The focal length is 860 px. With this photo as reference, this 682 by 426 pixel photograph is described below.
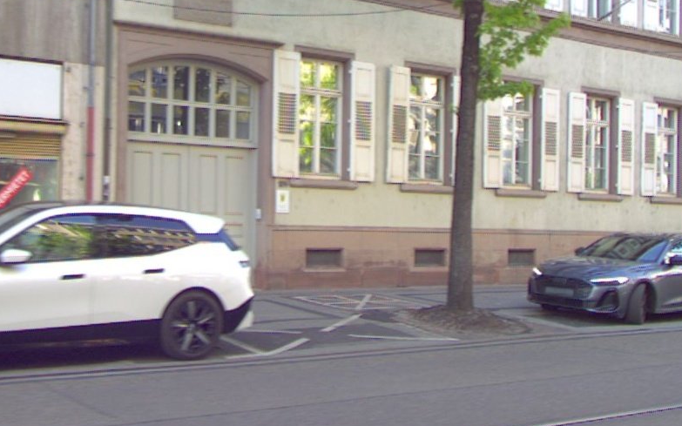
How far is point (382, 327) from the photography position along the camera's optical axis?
12519 mm

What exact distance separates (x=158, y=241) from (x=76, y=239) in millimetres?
942

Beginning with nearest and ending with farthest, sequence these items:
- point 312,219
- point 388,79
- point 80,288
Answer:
point 80,288
point 312,219
point 388,79

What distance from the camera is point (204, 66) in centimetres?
1606

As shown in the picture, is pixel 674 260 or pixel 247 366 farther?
pixel 674 260

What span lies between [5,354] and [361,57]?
36.0ft

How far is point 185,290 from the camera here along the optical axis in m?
9.60

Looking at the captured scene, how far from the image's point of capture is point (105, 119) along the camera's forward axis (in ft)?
47.0

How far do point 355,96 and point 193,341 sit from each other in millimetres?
9308

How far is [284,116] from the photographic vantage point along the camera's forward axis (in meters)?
16.8

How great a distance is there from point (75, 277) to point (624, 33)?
18.6 metres

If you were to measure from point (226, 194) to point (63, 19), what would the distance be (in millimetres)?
4505

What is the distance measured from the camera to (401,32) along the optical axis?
61.6 ft

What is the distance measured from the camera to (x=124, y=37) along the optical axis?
14.7m

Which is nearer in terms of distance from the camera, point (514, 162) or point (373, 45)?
point (373, 45)

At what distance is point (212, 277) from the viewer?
9.74m

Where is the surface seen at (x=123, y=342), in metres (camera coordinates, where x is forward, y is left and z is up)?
(9.86, 2.57, -1.47)

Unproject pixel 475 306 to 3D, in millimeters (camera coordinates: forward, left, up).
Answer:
(13731, -1999, -1386)

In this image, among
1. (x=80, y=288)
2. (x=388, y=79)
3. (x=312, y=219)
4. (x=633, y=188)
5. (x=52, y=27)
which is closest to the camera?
(x=80, y=288)

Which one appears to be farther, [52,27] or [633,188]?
[633,188]

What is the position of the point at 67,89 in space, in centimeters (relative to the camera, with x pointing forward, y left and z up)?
(1394, 461, 201)

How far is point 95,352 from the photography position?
9489 millimetres

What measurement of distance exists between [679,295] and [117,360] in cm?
1095
